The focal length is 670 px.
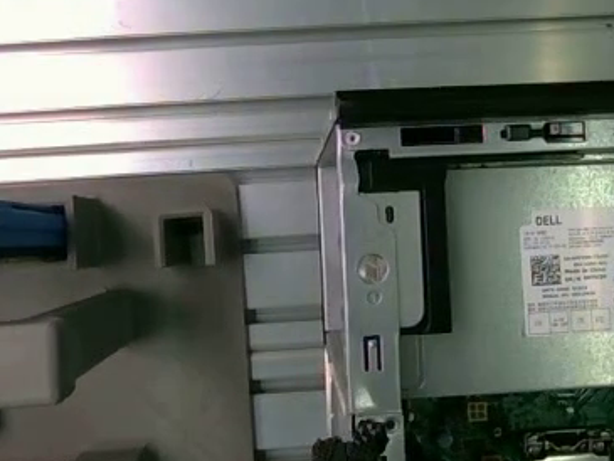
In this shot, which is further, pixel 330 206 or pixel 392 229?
pixel 330 206

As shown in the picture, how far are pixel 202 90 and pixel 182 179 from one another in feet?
0.173

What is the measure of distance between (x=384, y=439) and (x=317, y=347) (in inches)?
6.73

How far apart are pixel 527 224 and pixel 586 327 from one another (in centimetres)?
4.0

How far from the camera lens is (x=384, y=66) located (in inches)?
15.03

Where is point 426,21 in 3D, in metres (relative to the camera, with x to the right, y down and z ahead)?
(0.069, -0.122, 0.382)

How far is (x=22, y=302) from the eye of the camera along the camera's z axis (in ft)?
1.212

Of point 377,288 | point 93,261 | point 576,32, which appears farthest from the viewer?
point 576,32

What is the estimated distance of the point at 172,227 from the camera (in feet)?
1.131

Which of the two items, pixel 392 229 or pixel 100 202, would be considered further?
pixel 100 202

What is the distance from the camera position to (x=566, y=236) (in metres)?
0.224

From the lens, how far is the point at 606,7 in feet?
1.264

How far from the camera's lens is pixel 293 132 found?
381mm

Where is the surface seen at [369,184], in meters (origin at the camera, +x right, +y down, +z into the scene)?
(0.020, -0.015, 0.211)

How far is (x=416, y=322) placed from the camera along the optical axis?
0.696 ft

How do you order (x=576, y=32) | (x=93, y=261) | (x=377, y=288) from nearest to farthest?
1. (x=377, y=288)
2. (x=93, y=261)
3. (x=576, y=32)

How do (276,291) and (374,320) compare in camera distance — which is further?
(276,291)

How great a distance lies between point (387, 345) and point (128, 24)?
0.261m

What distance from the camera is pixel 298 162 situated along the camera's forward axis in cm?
38.1

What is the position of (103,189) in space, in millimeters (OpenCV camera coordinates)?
(-115, -23, 374)

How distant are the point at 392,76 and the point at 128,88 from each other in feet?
0.498

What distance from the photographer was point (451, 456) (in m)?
0.363

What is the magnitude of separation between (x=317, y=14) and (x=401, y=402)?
0.248 metres
